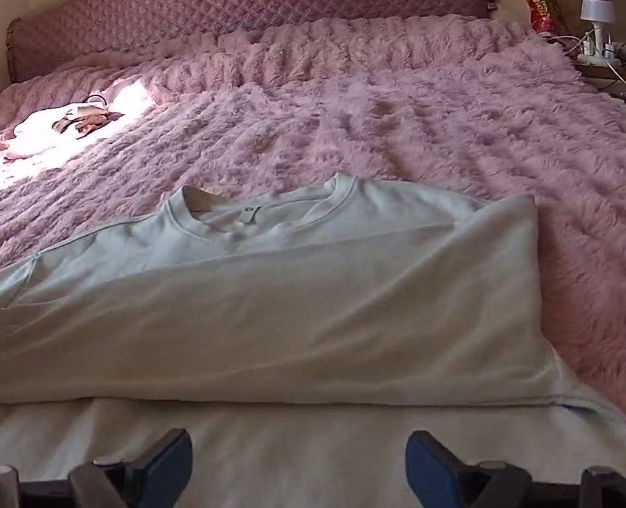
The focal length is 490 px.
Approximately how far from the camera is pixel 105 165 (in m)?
0.82

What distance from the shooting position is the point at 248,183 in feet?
2.01

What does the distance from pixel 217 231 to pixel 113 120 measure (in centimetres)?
110.0

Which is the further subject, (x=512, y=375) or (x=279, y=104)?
(x=279, y=104)

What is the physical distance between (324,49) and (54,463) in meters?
1.47

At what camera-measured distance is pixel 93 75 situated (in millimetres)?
1622

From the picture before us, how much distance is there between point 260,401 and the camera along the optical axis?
25.5 cm

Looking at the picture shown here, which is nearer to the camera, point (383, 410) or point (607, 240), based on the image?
point (383, 410)

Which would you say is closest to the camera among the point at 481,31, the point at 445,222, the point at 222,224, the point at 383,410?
the point at 383,410

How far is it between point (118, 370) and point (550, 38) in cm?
161.4

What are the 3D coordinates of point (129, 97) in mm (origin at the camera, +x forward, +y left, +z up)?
(1488, 585, 525)

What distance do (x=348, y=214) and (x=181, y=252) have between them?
0.15m

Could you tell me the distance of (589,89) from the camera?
964mm

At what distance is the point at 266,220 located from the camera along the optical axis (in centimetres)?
46.5

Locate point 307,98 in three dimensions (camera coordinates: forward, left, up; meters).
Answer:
(1.168, 0.012, 0.379)

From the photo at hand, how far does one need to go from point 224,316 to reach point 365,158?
30.7cm

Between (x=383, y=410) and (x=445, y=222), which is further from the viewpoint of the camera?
(x=445, y=222)

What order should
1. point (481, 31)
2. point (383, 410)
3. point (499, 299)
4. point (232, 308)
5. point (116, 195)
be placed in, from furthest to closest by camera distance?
1. point (481, 31)
2. point (116, 195)
3. point (232, 308)
4. point (499, 299)
5. point (383, 410)

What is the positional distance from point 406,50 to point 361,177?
1.03m

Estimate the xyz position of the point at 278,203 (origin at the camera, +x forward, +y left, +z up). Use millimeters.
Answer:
(501, 35, 52)

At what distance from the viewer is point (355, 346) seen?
278 mm

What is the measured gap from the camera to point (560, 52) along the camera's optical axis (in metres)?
1.11

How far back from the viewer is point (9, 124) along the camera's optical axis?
1.43 meters
